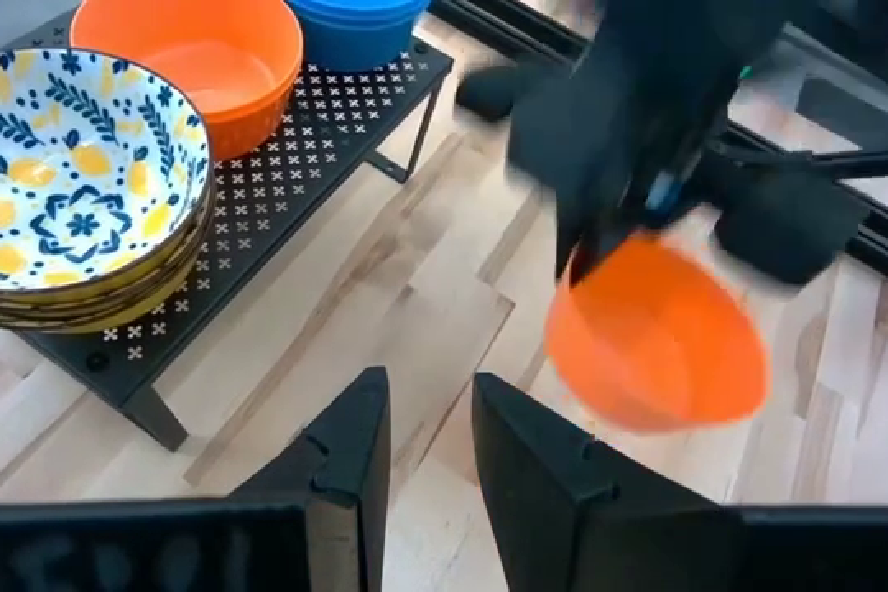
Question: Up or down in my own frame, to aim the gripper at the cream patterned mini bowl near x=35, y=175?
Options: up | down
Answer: up

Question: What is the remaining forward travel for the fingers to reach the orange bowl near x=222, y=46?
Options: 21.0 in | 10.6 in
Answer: 10.6 in

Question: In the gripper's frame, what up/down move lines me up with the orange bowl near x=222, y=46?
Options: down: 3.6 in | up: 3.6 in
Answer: up: 3.6 in

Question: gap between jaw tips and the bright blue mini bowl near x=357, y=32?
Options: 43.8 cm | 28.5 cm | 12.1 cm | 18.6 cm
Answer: 28.5 cm

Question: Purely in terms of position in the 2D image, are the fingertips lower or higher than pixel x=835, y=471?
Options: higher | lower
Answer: higher

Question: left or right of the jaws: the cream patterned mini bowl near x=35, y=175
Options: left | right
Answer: left

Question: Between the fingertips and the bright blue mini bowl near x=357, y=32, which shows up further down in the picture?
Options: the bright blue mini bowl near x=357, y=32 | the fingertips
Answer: the fingertips

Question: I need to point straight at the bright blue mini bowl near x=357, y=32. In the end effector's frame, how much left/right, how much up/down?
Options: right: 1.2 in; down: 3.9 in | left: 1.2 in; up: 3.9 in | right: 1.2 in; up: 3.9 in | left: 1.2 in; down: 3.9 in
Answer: left: 1.2 in; up: 3.9 in

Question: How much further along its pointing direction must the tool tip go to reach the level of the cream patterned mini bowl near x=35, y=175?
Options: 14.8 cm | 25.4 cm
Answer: 14.8 cm

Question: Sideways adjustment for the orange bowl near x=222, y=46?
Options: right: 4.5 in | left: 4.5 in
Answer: left: 4.5 in

